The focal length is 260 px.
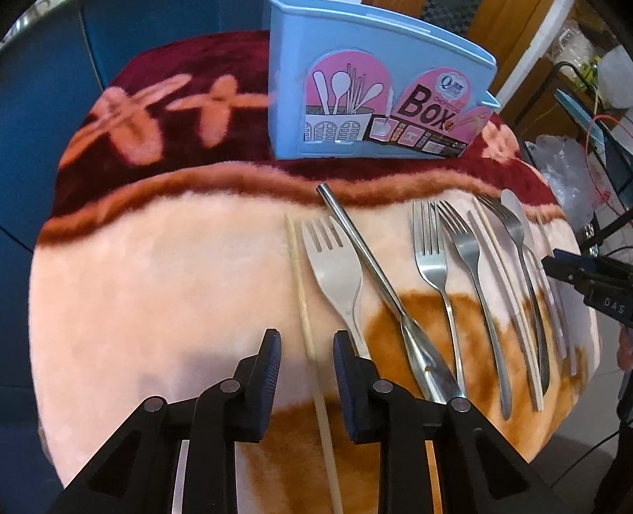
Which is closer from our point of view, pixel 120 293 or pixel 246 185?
pixel 120 293

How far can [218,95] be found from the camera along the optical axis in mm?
191

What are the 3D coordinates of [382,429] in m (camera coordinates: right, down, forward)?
(0.020, 0.050, 0.061)

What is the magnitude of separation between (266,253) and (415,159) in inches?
5.80

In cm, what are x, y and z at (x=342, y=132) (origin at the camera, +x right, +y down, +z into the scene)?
(1.8, -8.3, 15.7)

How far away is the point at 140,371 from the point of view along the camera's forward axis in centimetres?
10.1

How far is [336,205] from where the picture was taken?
0.149 metres

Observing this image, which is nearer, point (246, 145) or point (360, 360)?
point (360, 360)

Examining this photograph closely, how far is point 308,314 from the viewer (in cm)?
12.9

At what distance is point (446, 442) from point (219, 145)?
210 millimetres

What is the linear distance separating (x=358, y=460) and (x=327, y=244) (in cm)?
11.9

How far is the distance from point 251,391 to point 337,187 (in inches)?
5.18

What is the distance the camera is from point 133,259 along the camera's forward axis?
4.83 inches

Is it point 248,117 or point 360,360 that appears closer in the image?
point 360,360

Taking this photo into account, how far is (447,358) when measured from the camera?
13.0 cm

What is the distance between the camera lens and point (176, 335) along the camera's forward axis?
0.113m

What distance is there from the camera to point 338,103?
0.135 m

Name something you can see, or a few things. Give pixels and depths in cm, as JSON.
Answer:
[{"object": "metal-handled utensil", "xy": [376, 268], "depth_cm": 14.0}, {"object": "light blue utensil box", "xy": [378, 89], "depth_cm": 12.7}, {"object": "blanket", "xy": [148, 285], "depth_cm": 11.9}]
